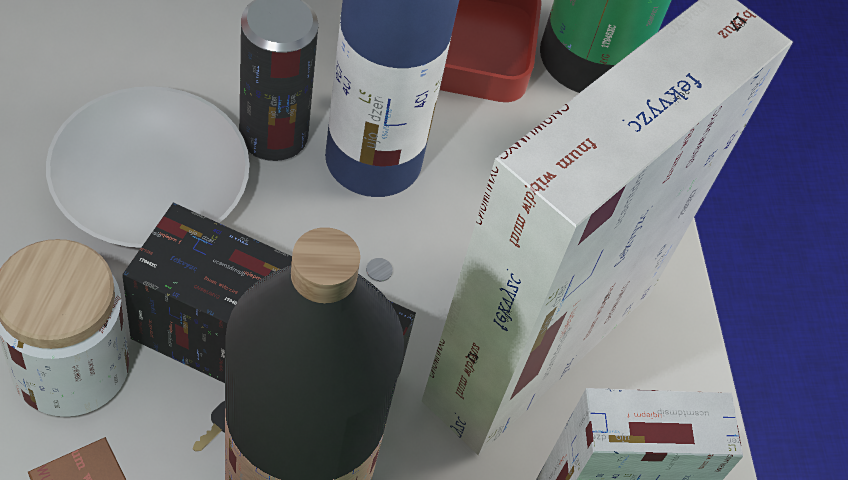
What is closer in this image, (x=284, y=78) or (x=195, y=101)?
(x=284, y=78)

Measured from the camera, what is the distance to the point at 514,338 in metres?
0.719

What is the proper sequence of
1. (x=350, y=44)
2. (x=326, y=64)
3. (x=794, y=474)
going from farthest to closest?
(x=794, y=474) → (x=326, y=64) → (x=350, y=44)

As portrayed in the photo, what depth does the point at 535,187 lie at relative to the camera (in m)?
0.621

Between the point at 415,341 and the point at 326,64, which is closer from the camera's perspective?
the point at 415,341

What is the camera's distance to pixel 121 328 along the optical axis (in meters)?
0.788

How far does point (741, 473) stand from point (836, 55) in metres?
1.361

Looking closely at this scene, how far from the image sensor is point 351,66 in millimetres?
844

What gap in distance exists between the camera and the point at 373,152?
90.5cm

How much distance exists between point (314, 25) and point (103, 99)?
0.600 ft

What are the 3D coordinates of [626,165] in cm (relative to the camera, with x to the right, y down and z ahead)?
(10.3, -3.8, 63.7)

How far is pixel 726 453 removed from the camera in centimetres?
69.7

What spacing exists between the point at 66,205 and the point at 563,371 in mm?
369

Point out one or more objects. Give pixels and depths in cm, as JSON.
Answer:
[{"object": "box", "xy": [594, 213], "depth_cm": 62.2}, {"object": "bowl", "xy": [145, 162], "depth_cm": 93.6}]

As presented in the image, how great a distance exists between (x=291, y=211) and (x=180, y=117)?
0.113 metres

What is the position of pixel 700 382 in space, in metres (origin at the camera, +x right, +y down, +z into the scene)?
(0.199, 0.103, 0.902)

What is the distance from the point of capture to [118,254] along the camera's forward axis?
0.895 meters

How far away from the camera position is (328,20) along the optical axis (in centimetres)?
104.2
